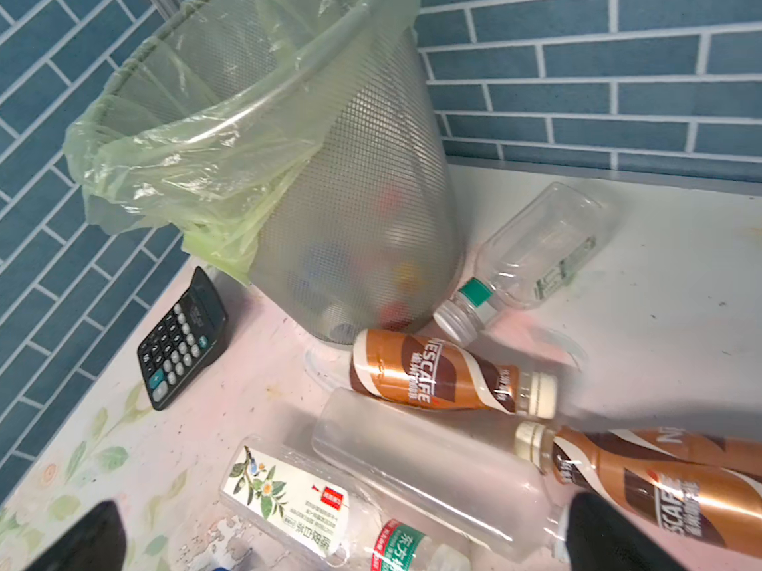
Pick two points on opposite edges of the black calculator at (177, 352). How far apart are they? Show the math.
Physical size ≈ 14.5 cm
Edges: (147, 395), (219, 295)
Apparent size = √((219 - 147)² + (395 - 295)²) = 123 px
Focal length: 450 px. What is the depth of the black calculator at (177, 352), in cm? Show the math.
Distance from the camera = focal length · physical size / apparent size = 450 · 14.5 / 123 = 53.0 cm
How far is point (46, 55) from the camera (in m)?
0.570
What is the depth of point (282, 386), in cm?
49.4
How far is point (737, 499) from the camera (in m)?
0.244
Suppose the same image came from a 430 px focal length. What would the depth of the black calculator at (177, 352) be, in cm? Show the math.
Distance from the camera = focal length · physical size / apparent size = 430 · 14.5 / 123 = 50.7 cm
